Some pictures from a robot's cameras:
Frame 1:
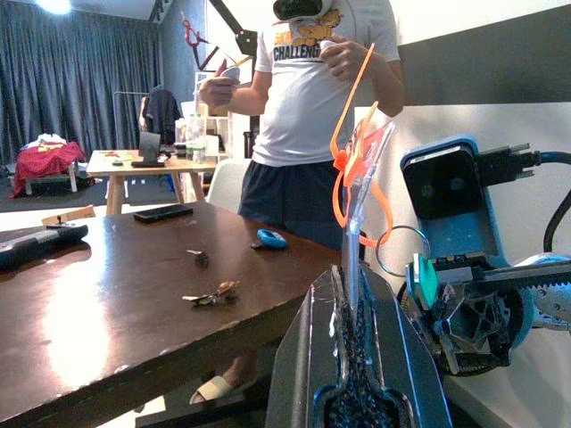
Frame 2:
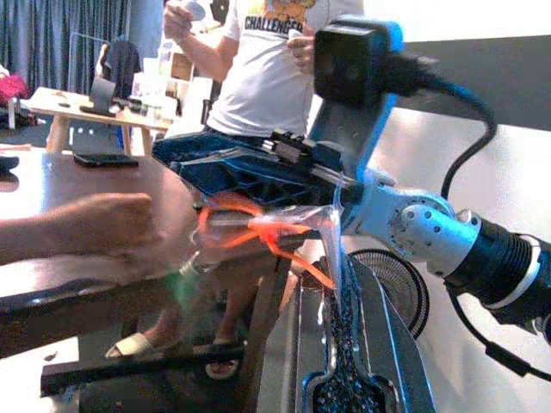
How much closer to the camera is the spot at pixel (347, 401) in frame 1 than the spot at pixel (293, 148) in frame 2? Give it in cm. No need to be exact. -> 12
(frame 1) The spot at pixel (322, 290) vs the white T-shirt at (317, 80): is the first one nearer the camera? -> yes
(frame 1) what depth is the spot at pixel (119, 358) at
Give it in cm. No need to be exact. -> 44
